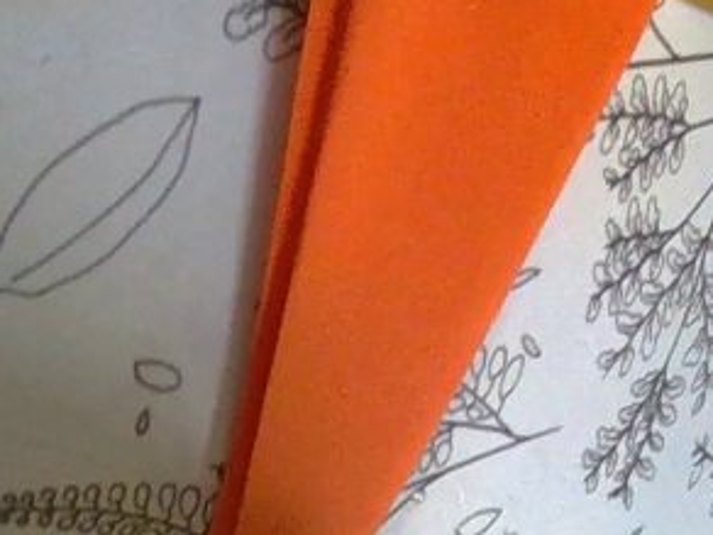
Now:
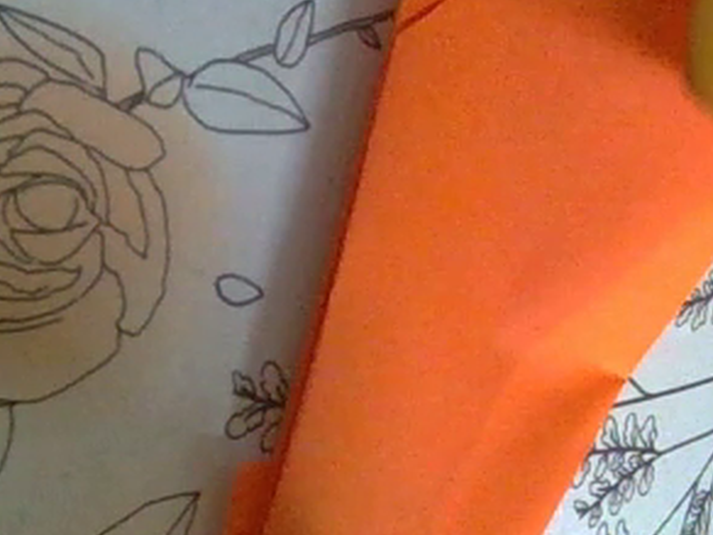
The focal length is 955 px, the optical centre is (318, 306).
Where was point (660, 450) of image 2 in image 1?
[690, 124]
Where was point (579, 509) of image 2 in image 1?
[609, 179]
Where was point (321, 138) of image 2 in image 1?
out of view
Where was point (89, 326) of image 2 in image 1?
out of view
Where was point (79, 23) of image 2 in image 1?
out of view
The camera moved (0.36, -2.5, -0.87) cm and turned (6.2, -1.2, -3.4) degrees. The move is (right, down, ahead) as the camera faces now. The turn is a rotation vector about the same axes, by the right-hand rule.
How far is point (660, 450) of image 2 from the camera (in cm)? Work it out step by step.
Match in image 1: (690, 124)
Lens distortion: small
Without the rotation = (690, 124) rotated by (-6.2, 1.2, 3.4) degrees = (715, 251)
Parallax in y = 251 − 450 = -199 px
Pixels from centre = 251 − 306 = -55 px
Depth = (focal length × move down − pixels from centre × move ahead) ÷ parallax = (955 × (-2.5) − (-55) × (-0.87)) ÷ (-199) = (-2387.5 − 47.85) ÷ (-199) = -2435.35 ÷ (-199) = 12.2 cm
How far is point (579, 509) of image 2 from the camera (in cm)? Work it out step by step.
Match in image 1: (609, 179)
Lens distortion: small
Without the rotation = (609, 179) rotated by (-6.2, 1.2, 3.4) degrees = (633, 301)
Parallax in y = 301 − 509 = -208 px
Pixels from centre = 301 − 306 = -5 px
Depth = (focal length × move down − pixels from centre × move ahead) ÷ parallax = (955 × (-2.5) − (-5) × (-0.87)) ÷ (-208) = (-2387.5 − 4.35) ÷ (-208) = -2391.85 ÷ (-208) = 11.5 cm
